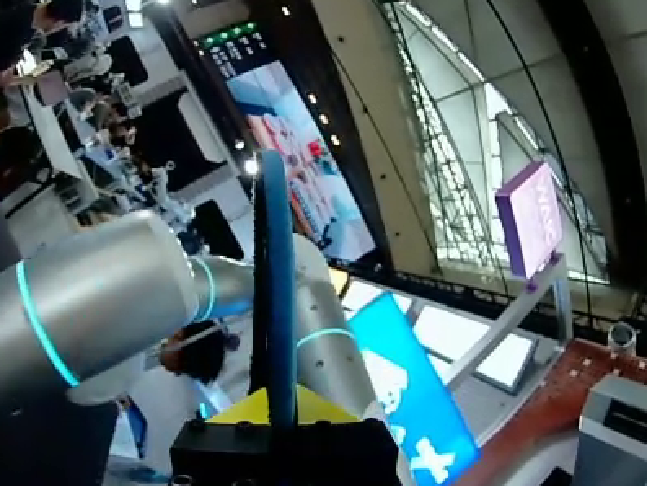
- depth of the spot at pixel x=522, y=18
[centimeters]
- About 336.1 centimeters
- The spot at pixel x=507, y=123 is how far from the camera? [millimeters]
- About 4548 millimeters
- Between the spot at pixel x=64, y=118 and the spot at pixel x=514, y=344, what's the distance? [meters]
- About 4.339 meters
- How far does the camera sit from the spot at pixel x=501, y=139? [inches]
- About 188.8 inches
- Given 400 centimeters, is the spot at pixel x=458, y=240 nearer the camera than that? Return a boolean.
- False
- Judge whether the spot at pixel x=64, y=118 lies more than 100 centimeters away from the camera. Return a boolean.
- True
